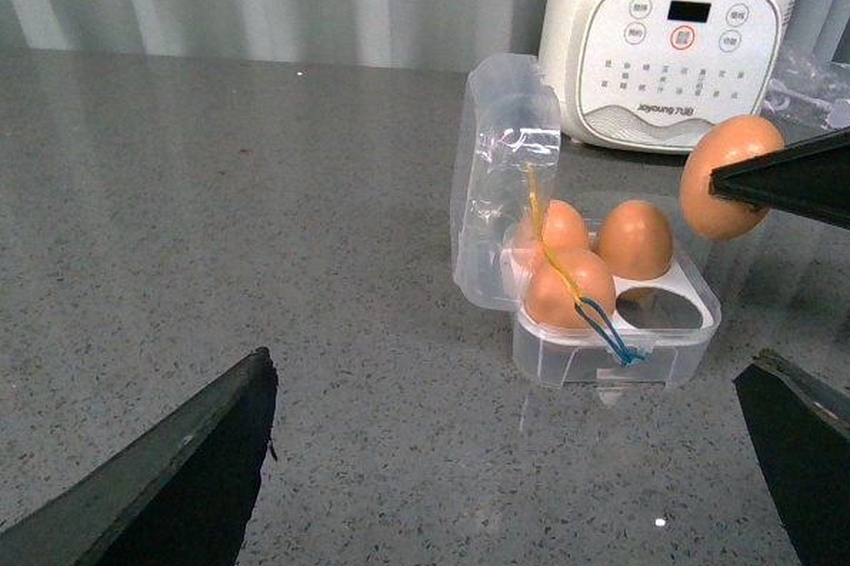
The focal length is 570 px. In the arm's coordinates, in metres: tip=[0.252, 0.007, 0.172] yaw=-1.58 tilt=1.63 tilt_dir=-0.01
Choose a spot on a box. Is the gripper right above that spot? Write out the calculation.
Box: pixel (615, 362)
Going straight down, the gripper lands: below the picture
Offset right in the picture ≈ 0.070 m
Offset up in the picture ≈ 0.137 m
Picture right, in the arm's axes = (cos(yaw), sin(yaw)) = (cos(-1.58), sin(-1.58)) = (-0.009, -1.000)
Picture up, in the arm's axes = (-sin(yaw), cos(yaw)) = (1.000, -0.009)
Move = offset right · picture right + offset up · picture up = 0.070 · (-0.009, -1.000) + 0.137 · (1.000, -0.009) = (0.136, -0.071) m
Goal = tip + move = (0.252, 0.007) + (0.136, -0.071) = (0.388, -0.064) m
Length of the move = √(0.136² + (-0.071)²) = 0.153 m
Lined up (within 0.02 m)? 0.153 ≥ 0.02, so no
